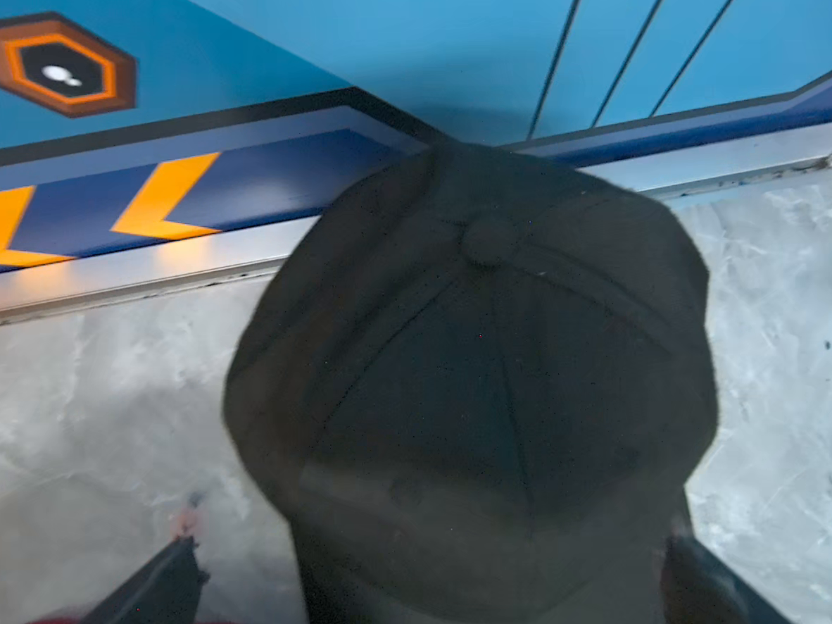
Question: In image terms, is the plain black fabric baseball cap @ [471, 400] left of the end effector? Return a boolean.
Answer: false

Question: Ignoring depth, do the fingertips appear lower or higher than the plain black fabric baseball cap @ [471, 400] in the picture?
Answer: lower

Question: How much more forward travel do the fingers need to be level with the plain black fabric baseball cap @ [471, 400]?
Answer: roughly 0.047 m

